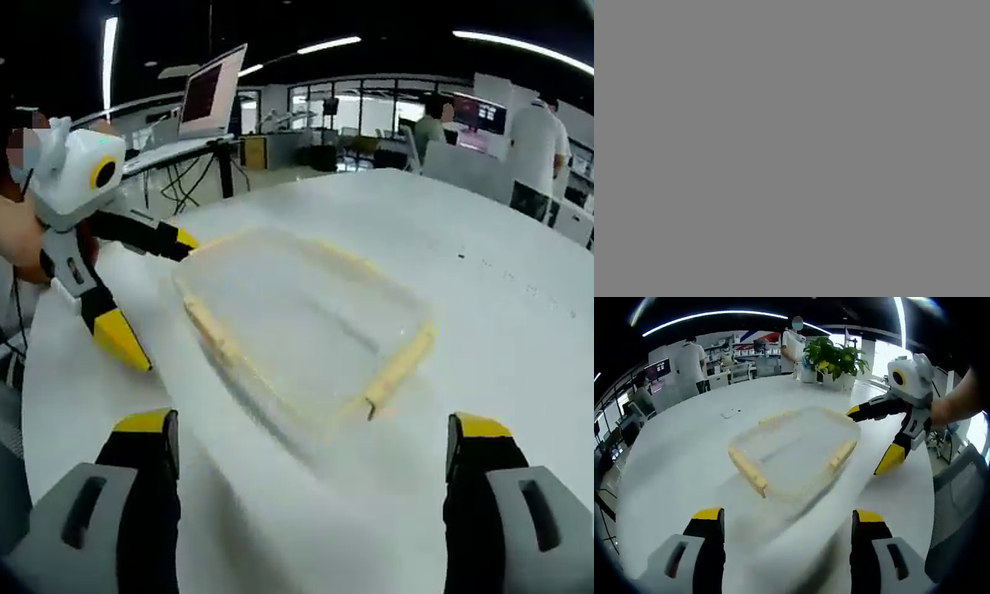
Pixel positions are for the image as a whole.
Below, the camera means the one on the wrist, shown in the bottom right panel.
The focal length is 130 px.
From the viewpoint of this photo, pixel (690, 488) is 16.6 centimetres away.
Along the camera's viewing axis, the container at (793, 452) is 24.2 centimetres out.
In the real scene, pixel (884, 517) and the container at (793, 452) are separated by 19.6 centimetres, point to point.
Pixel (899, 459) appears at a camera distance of 12.2 centimetres.
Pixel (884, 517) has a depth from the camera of 13.6 centimetres.
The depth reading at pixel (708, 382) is 225.5 centimetres.
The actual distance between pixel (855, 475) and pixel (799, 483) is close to 9.9 centimetres.
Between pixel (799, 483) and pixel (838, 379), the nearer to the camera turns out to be pixel (799, 483).
